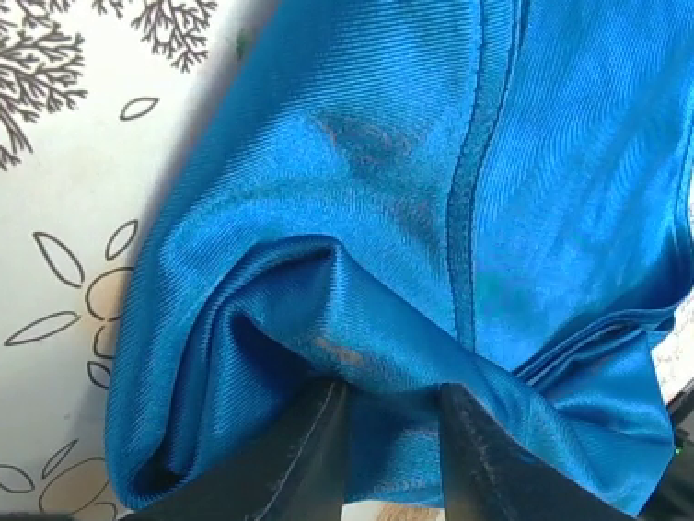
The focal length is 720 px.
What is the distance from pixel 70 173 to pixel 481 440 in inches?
2.66

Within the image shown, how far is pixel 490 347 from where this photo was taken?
204mm

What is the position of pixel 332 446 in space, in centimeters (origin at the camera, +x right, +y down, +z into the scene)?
(-0.2, 3.2, 12.2)

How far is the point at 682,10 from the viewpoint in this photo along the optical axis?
198 mm

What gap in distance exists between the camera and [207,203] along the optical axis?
0.366ft

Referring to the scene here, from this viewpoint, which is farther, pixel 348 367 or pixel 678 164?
pixel 678 164

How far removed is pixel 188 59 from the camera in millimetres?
103

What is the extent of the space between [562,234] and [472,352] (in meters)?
0.054

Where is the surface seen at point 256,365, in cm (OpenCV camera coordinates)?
(-1.6, 1.9, 13.2)

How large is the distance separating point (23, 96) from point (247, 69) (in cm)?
3.2

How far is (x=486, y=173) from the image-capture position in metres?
0.165

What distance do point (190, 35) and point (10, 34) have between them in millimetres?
24

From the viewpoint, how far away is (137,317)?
113 mm

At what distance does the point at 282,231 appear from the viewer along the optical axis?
127mm

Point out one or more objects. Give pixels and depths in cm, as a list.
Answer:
- napkin (558, 138): 18.1 cm

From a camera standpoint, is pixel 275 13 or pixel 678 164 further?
pixel 678 164

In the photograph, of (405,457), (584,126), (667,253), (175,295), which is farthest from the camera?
(667,253)

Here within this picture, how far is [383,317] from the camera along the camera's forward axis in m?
0.143
